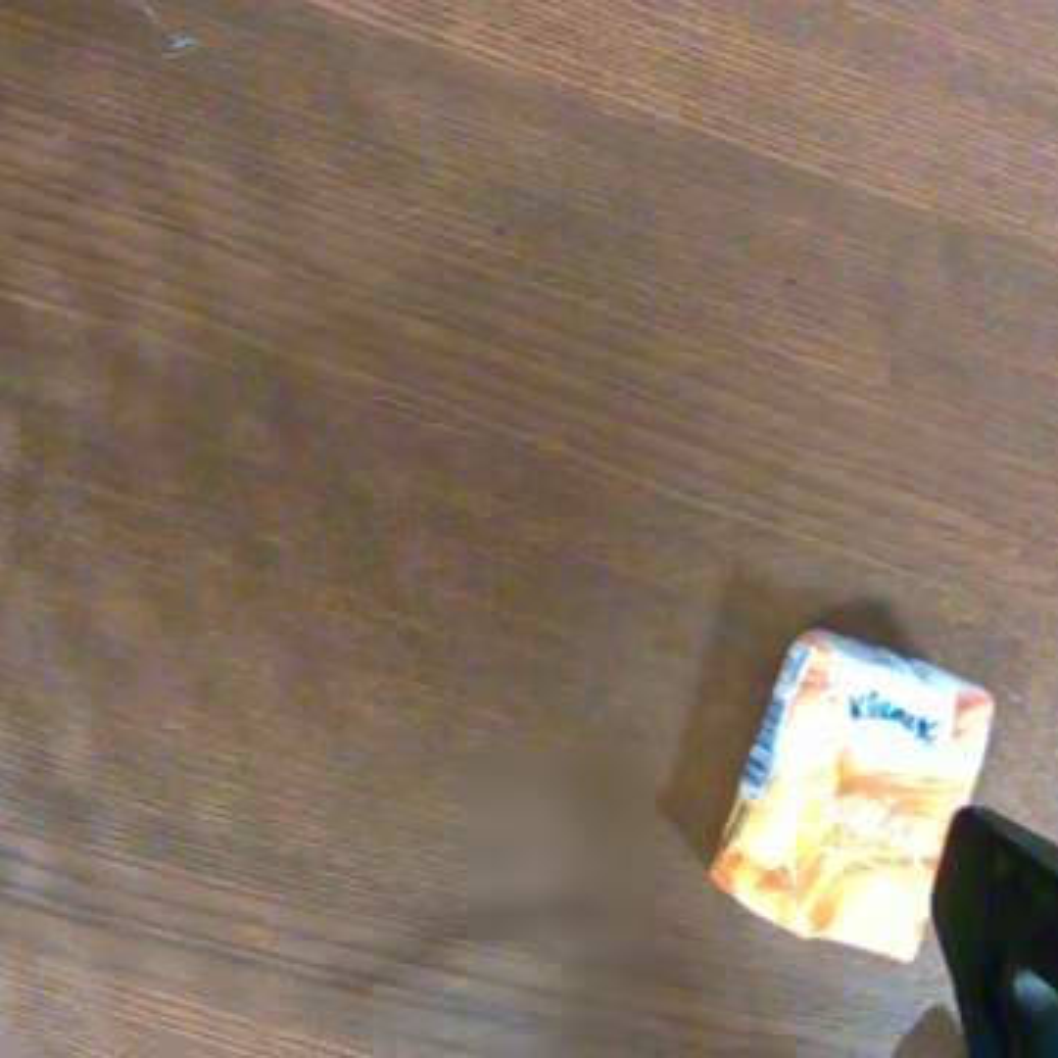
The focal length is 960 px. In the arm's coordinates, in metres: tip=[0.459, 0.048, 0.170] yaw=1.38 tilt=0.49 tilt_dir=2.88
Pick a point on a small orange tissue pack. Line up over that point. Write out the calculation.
Small orange tissue pack: pixel (856, 794)
Where the gripper would land: (440, 670)
Offset right in the picture: about 0.109 m
Offset up in the picture: about -0.029 m
Picture right, in the arm's axes = (cos(yaw), sin(yaw)) = (cos(1.38), sin(1.38)) = (0.190, 0.982)
Picture up, in the arm's axes = (-sin(yaw), cos(yaw)) = (-0.982, 0.190)
Move = offset right * picture right + offset up * picture up = 0.109 * (0.190, 0.982) + (-0.029) * (-0.982, 0.190) = (0.049, 0.102) m
Target = tip + move = (0.459, 0.048) + (0.049, 0.102) = (0.508, 0.150) m
Length of the move = sqrt(0.049^2 + 0.102^2) = 0.113 m
Lined up already (within 0.02 m)? 0.113 >= 0.02, so no
